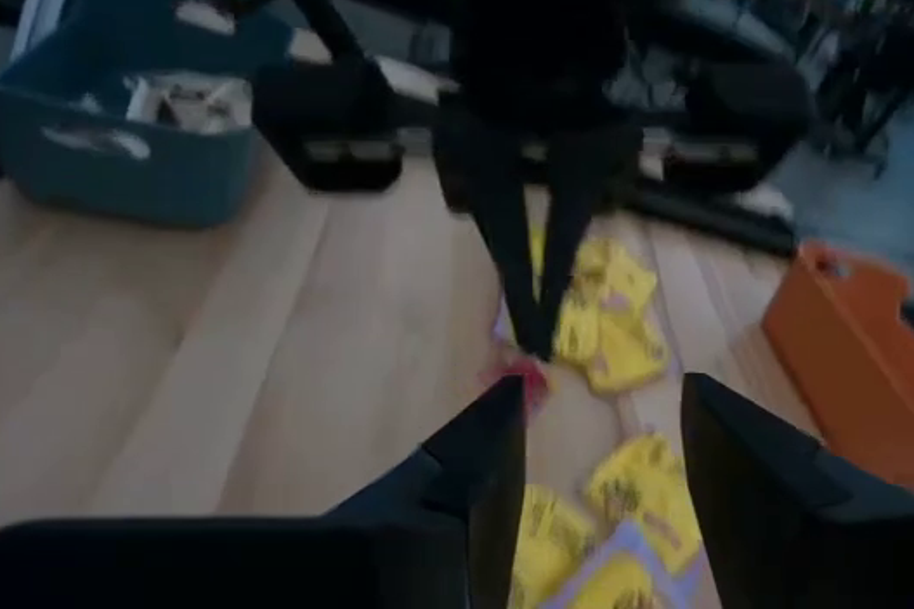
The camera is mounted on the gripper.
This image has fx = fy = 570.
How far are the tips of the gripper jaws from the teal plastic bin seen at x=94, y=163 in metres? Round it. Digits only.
0.34
